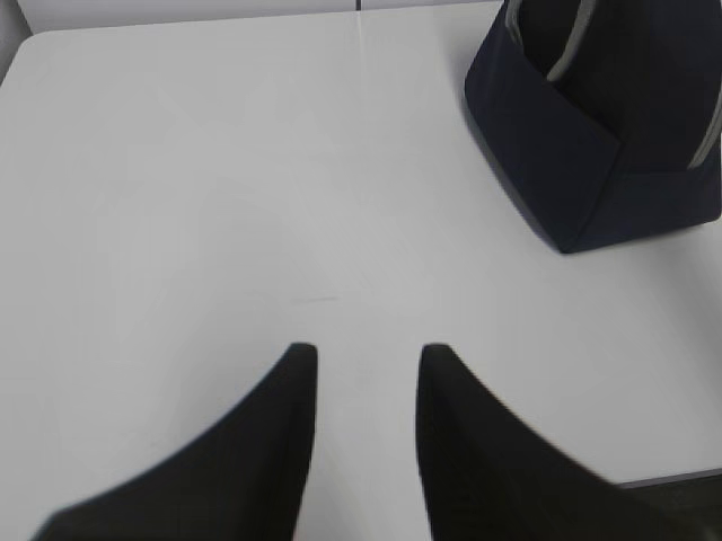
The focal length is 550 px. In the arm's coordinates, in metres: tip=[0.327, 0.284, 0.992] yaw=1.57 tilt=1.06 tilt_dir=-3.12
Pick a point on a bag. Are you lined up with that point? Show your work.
Bag: at (595, 95)
Spot straight below the gripper: below the picture
Error right in the picture ≈ 0.150 m
Error up in the picture ≈ 0.270 m
Picture right, in the arm's axes = (cos(yaw), sin(yaw)) = (cos(1.57), sin(1.57)) = (0.001, 1.000)
Picture up, in the arm's axes = (-sin(yaw), cos(yaw)) = (-1.000, 0.001)
Move = error right * picture right + error up * picture up = 0.150 * (0.001, 1.000) + 0.270 * (-1.000, 0.001) = (-0.270, 0.150) m
Goal = tip + move = (0.327, 0.284) + (-0.270, 0.150) = (0.057, 0.434) m
Distance to move = sqrt((-0.270)^2 + 0.150^2) = 0.309 m
Lined up (within 0.02 m)? 0.309 >= 0.02, so no
